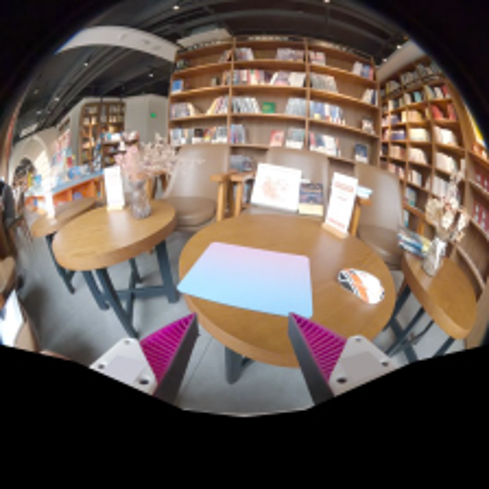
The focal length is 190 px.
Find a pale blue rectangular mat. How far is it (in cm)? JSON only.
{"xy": [247, 278], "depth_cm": 40.4}
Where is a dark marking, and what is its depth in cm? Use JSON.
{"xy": [350, 284], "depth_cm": 36.7}
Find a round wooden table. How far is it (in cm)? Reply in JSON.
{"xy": [260, 337], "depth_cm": 27.7}
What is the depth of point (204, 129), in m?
2.060
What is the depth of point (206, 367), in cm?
66.0
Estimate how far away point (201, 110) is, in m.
1.982
